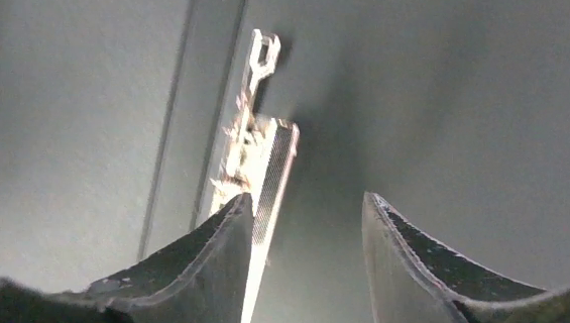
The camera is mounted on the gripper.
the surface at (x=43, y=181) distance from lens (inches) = 7.8
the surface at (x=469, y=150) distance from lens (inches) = 7.7
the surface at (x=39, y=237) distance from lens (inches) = 8.1
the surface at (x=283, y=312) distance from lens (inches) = 8.4
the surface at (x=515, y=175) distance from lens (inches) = 7.8
